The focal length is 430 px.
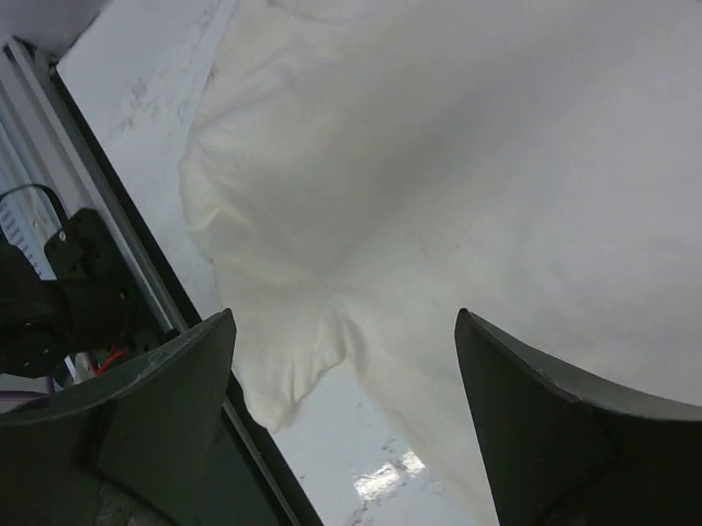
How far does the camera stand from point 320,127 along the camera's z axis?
33.7 centimetres

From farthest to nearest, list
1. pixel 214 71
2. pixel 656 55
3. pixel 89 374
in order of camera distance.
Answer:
pixel 89 374
pixel 214 71
pixel 656 55

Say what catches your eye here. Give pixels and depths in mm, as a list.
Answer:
- cloth (461, 164): 303 mm
- crumpled sleeve (287, 363): 342 mm

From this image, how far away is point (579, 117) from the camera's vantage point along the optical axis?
0.279 metres

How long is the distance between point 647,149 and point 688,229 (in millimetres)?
55

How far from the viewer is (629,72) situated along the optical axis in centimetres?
27.1

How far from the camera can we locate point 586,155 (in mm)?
278

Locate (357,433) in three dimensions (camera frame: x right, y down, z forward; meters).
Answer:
(0.006, 0.128, 0.323)

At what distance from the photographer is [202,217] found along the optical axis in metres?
0.372

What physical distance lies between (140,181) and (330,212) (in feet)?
0.631

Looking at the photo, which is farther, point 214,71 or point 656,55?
point 214,71

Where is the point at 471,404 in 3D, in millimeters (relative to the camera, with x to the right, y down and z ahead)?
(39, 45, 135)

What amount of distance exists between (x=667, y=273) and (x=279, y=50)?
1.065 ft

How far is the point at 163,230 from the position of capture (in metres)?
0.385

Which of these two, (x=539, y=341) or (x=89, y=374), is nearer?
(x=539, y=341)

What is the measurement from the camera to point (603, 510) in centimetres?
6.8

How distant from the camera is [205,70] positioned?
14.73 inches

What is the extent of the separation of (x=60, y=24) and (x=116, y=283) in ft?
0.950
